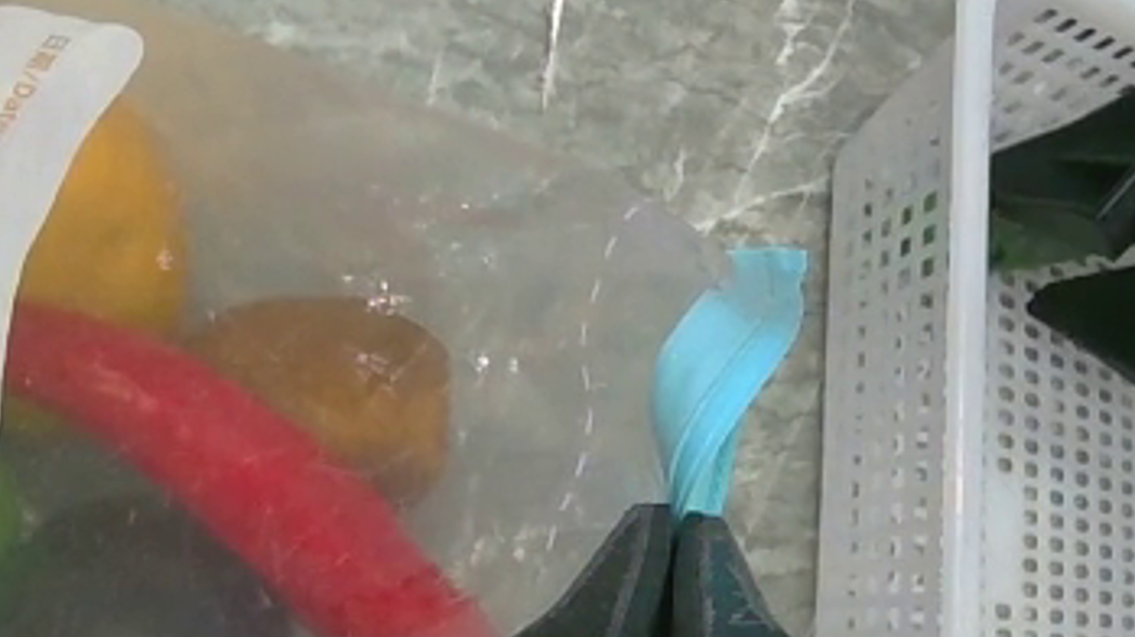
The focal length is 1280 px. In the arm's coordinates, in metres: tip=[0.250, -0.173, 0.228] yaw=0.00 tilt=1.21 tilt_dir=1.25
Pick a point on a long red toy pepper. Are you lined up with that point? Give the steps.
Long red toy pepper: at (261, 485)
Spot straight below the gripper: (200, 589)
Offset right in the picture ≈ 0.004 m
Offset up in the picture ≈ 0.022 m
Picture right, in the arm's axes = (cos(yaw), sin(yaw)) = (cos(0.00), sin(0.00)) = (1.000, 0.000)
Picture up, in the arm's axes = (-sin(yaw), cos(yaw)) = (0.000, 1.000)
Move = offset right * picture right + offset up * picture up = 0.004 * (1.000, 0.000) + 0.022 * (0.000, 1.000) = (0.004, 0.022) m
Goal = tip + move = (0.250, -0.173) + (0.004, 0.022) = (0.254, -0.151) m
Distance to move = sqrt(0.004^2 + 0.022^2) = 0.022 m
Lined up (within 0.02 m)? 0.022 >= 0.02, so no
